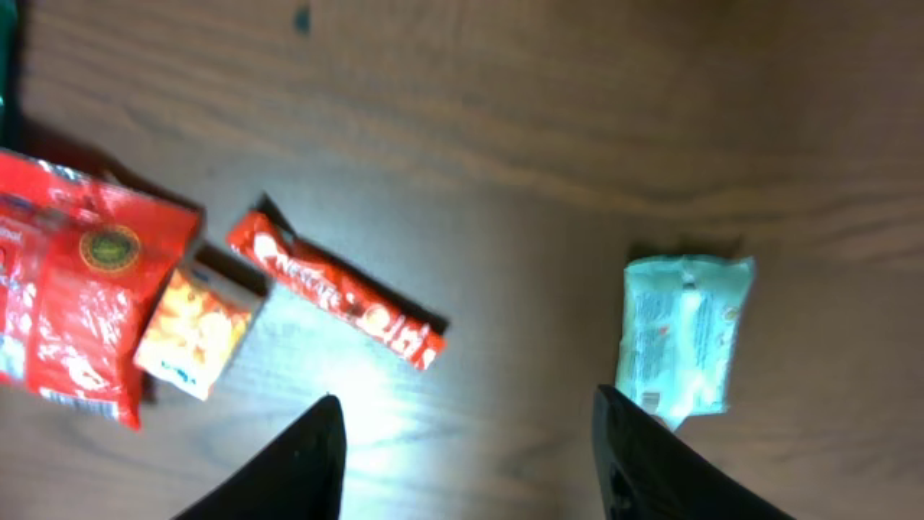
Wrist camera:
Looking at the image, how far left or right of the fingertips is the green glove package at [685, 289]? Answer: right 5.7 in
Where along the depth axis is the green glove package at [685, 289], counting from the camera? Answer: 11.7 in
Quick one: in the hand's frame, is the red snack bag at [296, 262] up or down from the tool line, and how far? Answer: down 2.2 in
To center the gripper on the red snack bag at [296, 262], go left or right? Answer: left
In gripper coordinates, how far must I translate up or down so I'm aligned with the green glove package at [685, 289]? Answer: down 2.8 in
